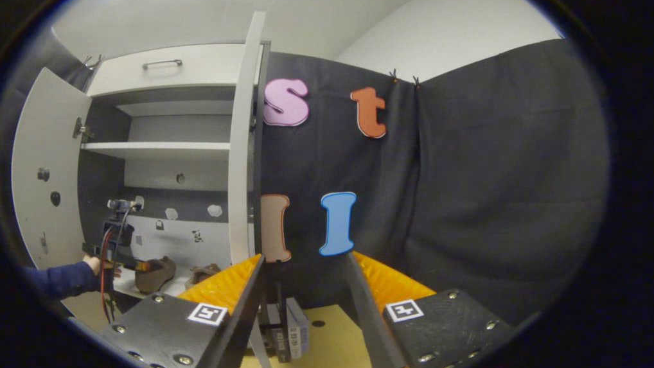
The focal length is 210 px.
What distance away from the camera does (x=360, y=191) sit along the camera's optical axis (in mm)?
829

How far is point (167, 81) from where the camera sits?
1.057ft

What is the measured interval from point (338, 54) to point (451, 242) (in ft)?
10.058

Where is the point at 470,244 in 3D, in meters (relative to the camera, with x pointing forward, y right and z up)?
(0.660, 0.587, -0.284)

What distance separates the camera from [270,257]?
69.2 cm

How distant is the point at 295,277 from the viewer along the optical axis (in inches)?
29.02

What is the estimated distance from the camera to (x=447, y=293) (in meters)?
0.078

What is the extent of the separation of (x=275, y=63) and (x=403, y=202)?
920 mm

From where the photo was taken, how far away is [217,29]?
55.03 inches

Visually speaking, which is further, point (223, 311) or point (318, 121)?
point (318, 121)

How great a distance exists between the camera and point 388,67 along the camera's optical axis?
158.1 cm

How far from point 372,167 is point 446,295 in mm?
798

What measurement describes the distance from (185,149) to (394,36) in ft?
7.331

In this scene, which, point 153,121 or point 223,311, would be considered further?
point 153,121

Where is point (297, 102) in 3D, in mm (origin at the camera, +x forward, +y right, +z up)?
(747, -112, 362)

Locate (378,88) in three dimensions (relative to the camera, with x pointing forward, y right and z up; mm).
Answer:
(957, 282, 560)

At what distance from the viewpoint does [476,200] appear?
68.7 centimetres

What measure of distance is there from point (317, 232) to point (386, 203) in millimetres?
322

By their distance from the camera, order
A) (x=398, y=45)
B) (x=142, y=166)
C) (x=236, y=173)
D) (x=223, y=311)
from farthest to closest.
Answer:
(x=398, y=45) > (x=142, y=166) > (x=236, y=173) > (x=223, y=311)

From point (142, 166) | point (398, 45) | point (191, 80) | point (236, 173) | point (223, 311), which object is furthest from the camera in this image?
point (398, 45)

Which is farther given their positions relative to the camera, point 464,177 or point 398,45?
point 398,45

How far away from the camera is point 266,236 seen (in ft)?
2.258

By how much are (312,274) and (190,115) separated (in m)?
0.833
